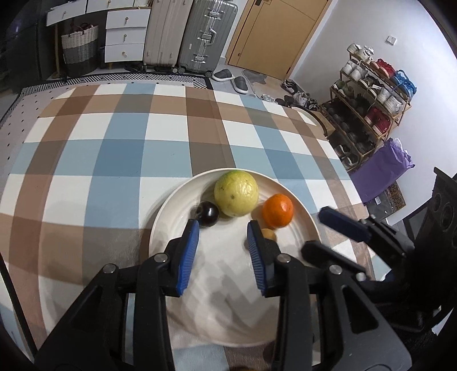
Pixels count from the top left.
The distance of the white plate at (222, 308) from the pale yellow fruit at (235, 189) is about 12.6 cm.
The width of the pale yellow fruit at (235, 189) is 4.7 cm.
Looking at the orange at (278, 207) and the white plate, what sits nearer the lens is the white plate.
